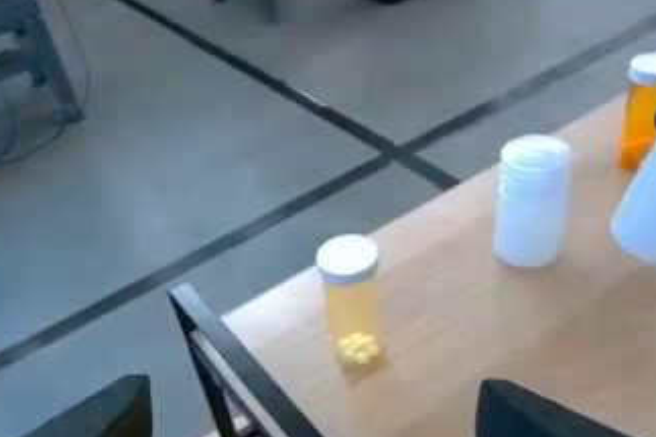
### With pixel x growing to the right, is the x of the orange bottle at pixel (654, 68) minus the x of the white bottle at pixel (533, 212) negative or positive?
Positive

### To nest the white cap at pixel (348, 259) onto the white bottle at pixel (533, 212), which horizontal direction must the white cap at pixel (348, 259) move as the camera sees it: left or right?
Right

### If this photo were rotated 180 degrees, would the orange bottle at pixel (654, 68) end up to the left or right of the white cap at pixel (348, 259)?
Left

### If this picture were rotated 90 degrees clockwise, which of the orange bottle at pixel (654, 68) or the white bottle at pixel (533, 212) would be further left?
The white bottle

